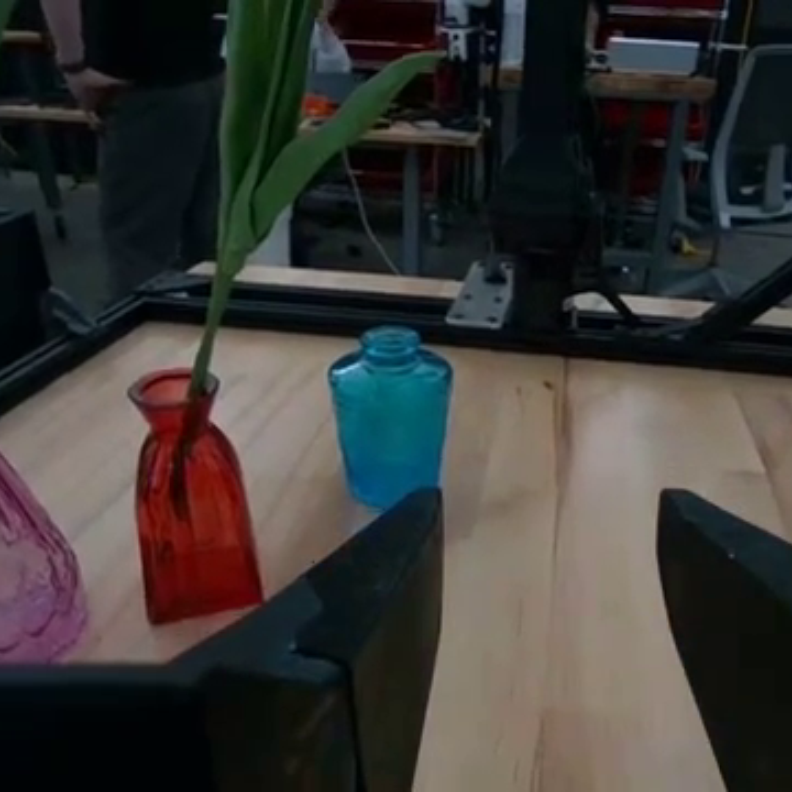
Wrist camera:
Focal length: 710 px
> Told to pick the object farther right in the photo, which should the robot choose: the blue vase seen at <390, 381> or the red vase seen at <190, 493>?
the blue vase
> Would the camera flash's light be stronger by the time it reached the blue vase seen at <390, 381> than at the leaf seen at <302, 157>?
no
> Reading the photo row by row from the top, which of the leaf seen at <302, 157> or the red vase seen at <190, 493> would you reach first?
the leaf
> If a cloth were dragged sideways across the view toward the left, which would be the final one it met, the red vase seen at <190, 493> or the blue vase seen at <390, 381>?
the red vase
